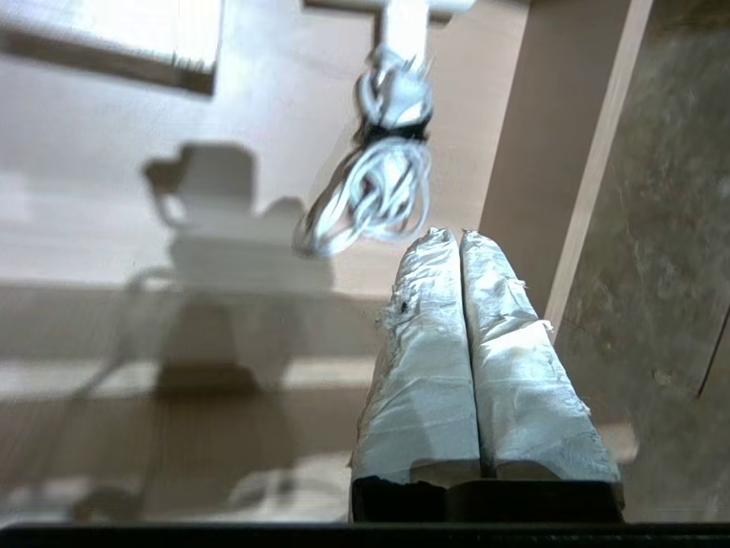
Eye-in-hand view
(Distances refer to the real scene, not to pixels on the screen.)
What is the distance between pixel x=18, y=249 and pixel x=697, y=326, measured point to point? Approximately 49.5 cm.
Depth to pixel x=711, y=51, please. Pixel x=711, y=51 sits about 35.8 cm away.
how far apart pixel x=157, y=84 and pixel x=711, y=51 Estimated: 41.3 cm.
Depth check: which is nearer the camera, pixel x=230, y=452 or pixel x=157, y=84? Pixel x=230, y=452.
Is the gap between the camera and pixel x=284, y=100 smaller than 77 cm? Return a boolean. true
